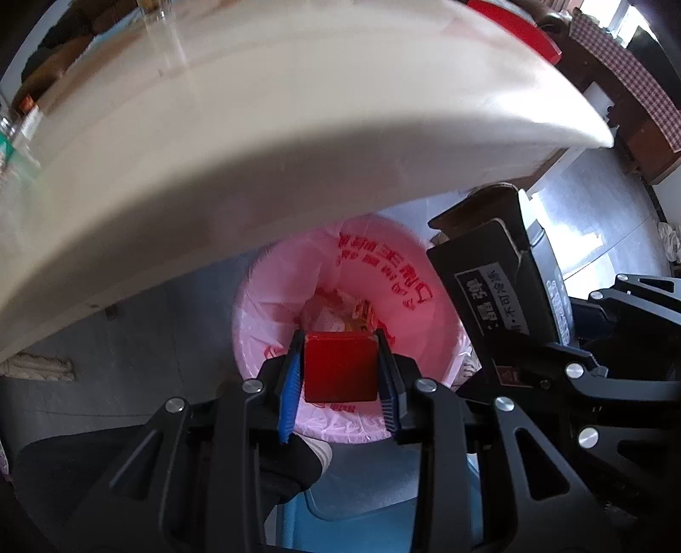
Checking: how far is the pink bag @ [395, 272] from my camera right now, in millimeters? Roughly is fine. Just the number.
365

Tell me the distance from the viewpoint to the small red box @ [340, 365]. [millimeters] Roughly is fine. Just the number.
100

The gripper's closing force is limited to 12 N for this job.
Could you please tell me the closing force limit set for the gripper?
12 N

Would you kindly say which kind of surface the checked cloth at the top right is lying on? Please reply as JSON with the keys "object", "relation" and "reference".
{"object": "checked cloth", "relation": "on", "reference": "brown wooden furniture"}

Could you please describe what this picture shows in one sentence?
A black gripper holds a small red block-like object above a bin lined with a pink bag, beside a glossy cream table, while another black gripper at the right holds an open black box.

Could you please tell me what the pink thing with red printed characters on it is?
A plastic bin liner

